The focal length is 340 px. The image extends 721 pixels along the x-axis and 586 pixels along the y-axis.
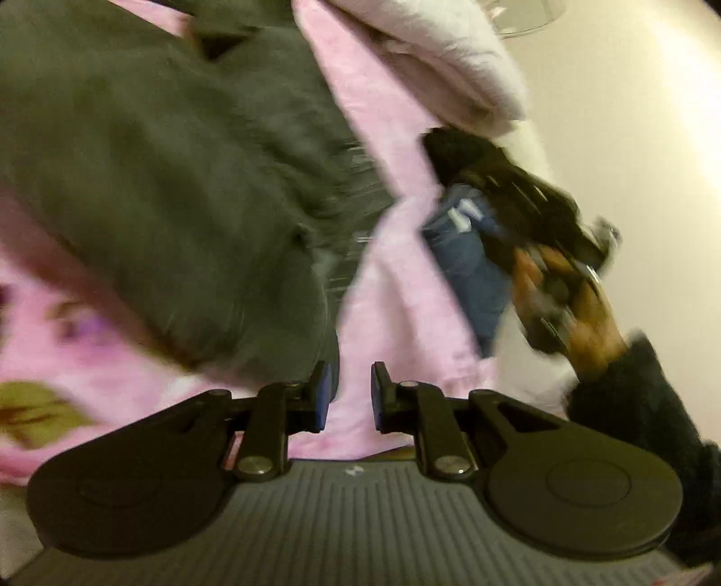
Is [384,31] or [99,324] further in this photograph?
[384,31]

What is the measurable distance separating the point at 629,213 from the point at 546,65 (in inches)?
20.53

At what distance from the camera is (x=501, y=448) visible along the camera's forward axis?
0.066m

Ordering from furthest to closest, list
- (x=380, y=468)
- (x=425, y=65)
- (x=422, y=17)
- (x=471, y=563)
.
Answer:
(x=425, y=65) → (x=422, y=17) → (x=380, y=468) → (x=471, y=563)

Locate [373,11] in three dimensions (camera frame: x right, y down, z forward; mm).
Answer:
(41, -601, 543)

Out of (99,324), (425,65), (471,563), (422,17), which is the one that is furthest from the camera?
(425,65)

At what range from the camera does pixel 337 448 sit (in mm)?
329

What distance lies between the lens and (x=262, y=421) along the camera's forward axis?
7.9cm

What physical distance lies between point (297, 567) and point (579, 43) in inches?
48.86

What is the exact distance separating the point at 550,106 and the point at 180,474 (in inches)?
44.27

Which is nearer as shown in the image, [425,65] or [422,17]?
[422,17]

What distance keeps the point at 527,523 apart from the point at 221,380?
0.249 meters

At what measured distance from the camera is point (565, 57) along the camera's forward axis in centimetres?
69.6

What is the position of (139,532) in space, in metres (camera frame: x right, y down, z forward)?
(-0.036, 0.040, 0.035)

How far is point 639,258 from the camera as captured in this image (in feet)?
2.495

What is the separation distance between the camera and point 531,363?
76.3 cm

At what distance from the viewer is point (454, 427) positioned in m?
0.076

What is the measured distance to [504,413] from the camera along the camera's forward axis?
0.269 feet

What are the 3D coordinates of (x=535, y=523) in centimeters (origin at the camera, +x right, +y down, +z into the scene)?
(3.1, 4.0, 4.0)

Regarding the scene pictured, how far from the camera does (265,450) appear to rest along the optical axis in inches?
2.58

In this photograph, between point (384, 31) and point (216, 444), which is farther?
point (384, 31)

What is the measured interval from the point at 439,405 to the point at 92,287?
0.227 m

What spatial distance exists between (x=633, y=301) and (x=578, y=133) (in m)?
0.556
